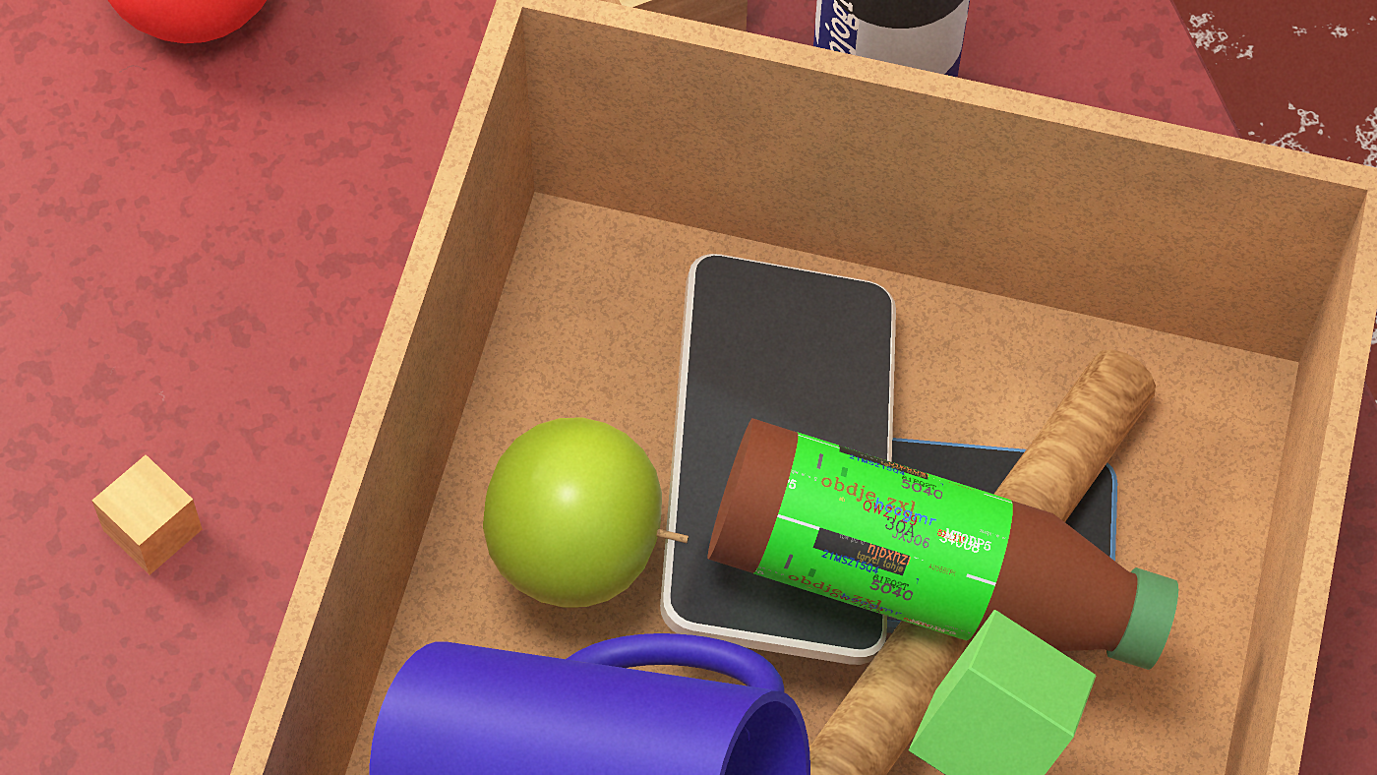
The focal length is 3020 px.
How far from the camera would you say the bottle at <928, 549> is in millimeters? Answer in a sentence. The image puts the bottle at <928, 549> at a depth of 936 mm.
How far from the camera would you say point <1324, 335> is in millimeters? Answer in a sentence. The image puts point <1324, 335> at a depth of 1004 mm.
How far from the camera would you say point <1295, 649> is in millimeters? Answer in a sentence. The image puts point <1295, 649> at a depth of 896 mm.
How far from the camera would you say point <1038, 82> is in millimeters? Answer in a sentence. The image puts point <1038, 82> at a depth of 1132 mm.
